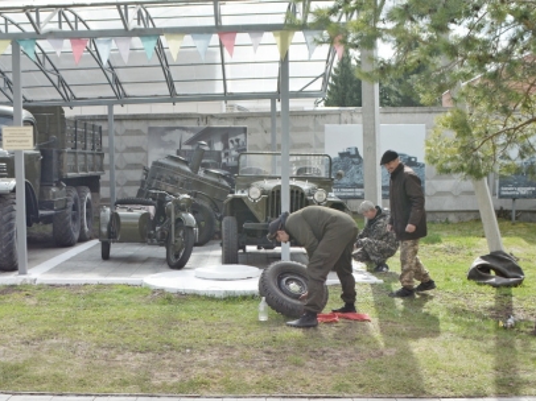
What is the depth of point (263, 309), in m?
8.453
